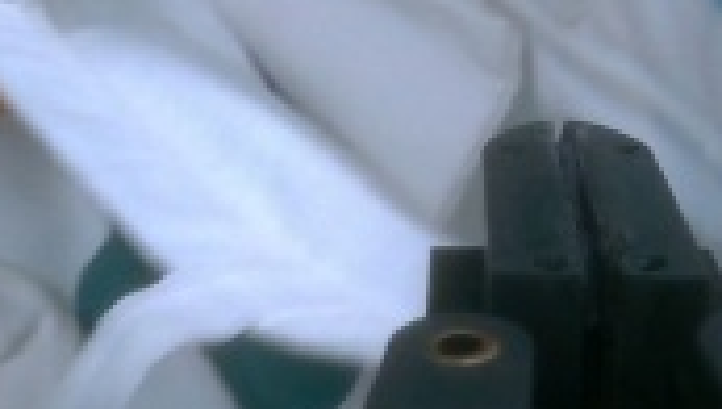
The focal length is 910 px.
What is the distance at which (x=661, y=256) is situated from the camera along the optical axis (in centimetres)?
7.7

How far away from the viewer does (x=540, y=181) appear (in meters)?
0.092

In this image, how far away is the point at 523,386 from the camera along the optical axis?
0.215 feet

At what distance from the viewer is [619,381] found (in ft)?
0.250

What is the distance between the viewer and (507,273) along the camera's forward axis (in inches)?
3.04

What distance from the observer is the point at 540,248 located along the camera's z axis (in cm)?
8.0

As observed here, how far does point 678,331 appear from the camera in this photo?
0.245ft

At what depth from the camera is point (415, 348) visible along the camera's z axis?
7.1 centimetres

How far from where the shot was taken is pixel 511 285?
3.03 inches
